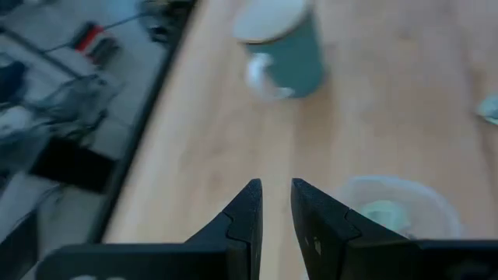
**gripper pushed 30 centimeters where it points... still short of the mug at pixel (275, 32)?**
No.

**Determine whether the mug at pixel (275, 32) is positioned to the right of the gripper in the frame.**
Yes.

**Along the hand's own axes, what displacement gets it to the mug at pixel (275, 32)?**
1.5 centimeters right, 7.4 centimeters up and 18.9 centimeters forward.

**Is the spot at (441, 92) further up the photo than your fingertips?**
Yes.

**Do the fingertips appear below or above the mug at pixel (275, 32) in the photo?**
Below.

